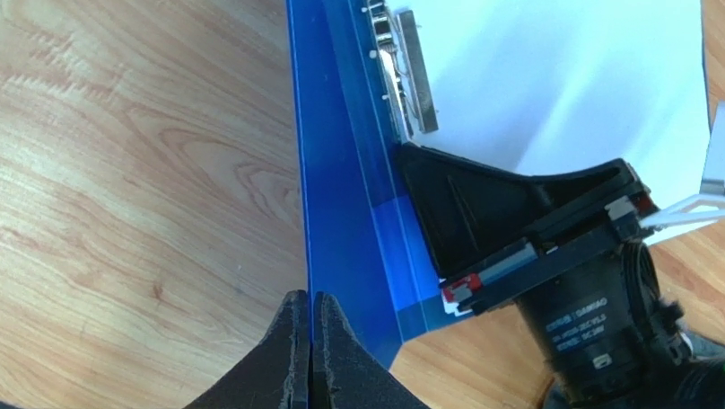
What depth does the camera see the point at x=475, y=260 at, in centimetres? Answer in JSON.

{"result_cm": 31.2}

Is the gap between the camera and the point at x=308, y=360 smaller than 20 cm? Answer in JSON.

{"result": true}

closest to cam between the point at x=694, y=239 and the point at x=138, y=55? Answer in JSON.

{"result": "point at x=138, y=55"}

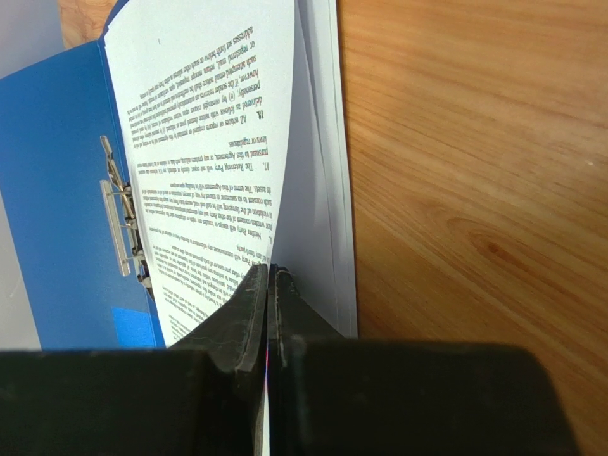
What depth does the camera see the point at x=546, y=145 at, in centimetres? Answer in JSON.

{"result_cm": 7.4}

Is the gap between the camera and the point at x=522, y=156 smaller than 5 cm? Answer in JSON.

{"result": false}

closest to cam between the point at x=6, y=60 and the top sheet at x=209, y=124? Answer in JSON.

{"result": "top sheet at x=209, y=124"}

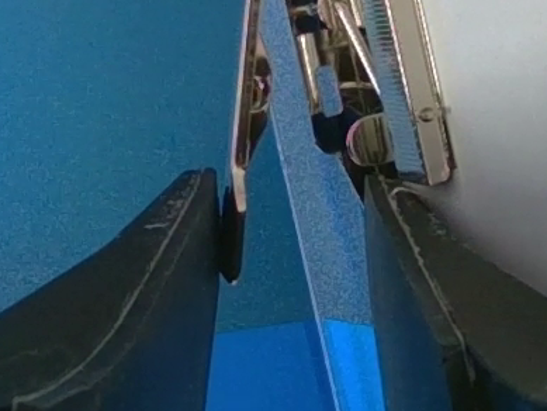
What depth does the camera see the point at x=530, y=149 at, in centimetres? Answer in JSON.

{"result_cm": 11.6}

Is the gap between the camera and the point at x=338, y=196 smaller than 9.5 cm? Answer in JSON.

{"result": false}

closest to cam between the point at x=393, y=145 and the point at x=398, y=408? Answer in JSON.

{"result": "point at x=398, y=408"}

